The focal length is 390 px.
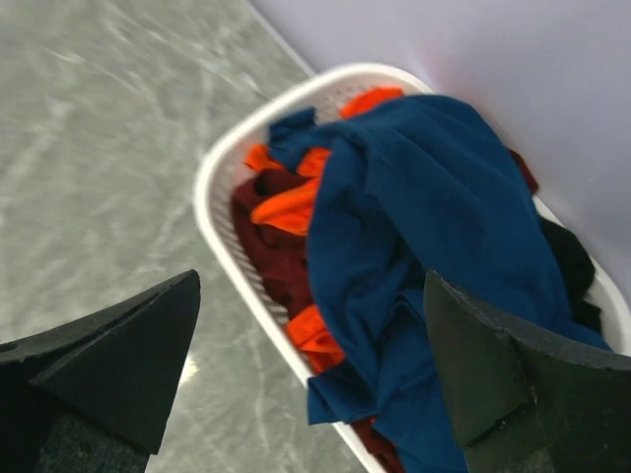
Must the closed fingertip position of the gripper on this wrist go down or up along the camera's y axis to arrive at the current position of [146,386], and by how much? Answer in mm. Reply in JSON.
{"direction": "down", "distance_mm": 24}

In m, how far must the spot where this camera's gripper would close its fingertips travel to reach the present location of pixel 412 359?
0.13

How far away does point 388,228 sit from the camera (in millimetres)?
255

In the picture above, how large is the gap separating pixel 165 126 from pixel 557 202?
0.40 m

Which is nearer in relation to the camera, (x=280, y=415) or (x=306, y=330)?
(x=306, y=330)

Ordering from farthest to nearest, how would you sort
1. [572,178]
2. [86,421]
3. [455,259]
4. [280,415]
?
[280,415]
[572,178]
[455,259]
[86,421]

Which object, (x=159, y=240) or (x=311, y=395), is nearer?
(x=311, y=395)

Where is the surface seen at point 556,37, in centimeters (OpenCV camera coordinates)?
(13.9, -11.8, 22.9)

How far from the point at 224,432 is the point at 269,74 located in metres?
0.39

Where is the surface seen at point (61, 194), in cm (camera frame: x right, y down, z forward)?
(-27.9, -4.3, 40.8)

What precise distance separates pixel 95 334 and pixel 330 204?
0.17m

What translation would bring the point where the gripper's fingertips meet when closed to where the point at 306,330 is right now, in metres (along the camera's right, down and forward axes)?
(-0.008, 0.054, 0.144)

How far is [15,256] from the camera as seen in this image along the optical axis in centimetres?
38.9

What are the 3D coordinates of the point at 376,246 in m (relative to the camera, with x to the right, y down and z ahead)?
(0.034, 0.008, 0.253)

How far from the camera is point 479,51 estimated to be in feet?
0.92

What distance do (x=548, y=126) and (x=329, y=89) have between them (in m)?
0.18

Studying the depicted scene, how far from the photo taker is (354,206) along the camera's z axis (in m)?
0.25

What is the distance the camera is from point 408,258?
9.75 inches

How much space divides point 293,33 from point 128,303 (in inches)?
17.91

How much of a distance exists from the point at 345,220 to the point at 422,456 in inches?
6.38

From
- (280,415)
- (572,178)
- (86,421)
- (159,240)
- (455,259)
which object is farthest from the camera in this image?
(159,240)

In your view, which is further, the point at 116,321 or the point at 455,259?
the point at 455,259

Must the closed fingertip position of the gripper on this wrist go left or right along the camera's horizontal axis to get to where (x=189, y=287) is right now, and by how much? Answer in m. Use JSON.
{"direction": "left", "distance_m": 0.043}

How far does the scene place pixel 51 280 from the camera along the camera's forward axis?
38.3 centimetres

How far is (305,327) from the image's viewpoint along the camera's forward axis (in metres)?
0.29

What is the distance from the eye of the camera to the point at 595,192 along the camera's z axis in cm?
27.6

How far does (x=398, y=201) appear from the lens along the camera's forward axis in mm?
235
